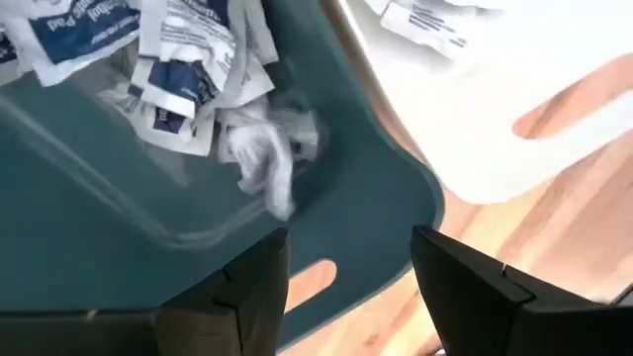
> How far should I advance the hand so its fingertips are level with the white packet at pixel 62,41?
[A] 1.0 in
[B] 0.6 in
A
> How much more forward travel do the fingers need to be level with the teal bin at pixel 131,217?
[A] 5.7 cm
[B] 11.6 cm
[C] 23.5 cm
A
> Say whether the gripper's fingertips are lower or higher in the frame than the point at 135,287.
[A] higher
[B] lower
A
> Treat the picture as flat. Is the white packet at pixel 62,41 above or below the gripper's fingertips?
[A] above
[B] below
A
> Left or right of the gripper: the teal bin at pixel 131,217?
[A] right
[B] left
B
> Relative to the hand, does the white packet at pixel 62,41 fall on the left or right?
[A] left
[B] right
A
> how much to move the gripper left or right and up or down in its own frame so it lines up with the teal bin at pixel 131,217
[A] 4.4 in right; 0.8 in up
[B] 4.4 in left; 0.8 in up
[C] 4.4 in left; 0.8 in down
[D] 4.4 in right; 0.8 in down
C
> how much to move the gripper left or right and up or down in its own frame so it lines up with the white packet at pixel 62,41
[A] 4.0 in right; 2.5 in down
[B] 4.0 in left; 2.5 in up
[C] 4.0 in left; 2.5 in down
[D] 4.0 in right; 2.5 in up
B
